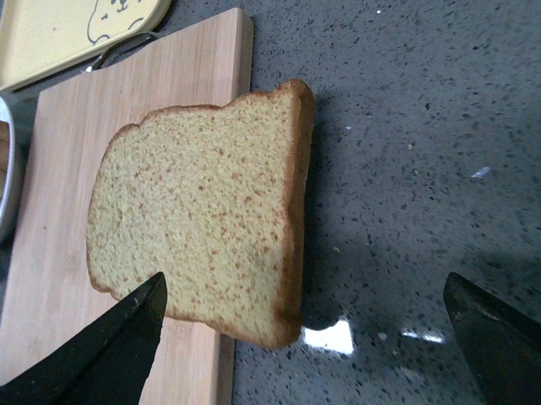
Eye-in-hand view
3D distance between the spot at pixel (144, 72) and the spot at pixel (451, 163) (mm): 204
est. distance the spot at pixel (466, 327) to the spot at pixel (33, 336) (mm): 293
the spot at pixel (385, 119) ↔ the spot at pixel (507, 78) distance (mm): 48
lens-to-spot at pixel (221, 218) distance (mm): 157
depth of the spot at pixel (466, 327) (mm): 91
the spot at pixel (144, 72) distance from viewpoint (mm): 234
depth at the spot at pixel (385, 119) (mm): 155
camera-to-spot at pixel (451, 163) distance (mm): 138
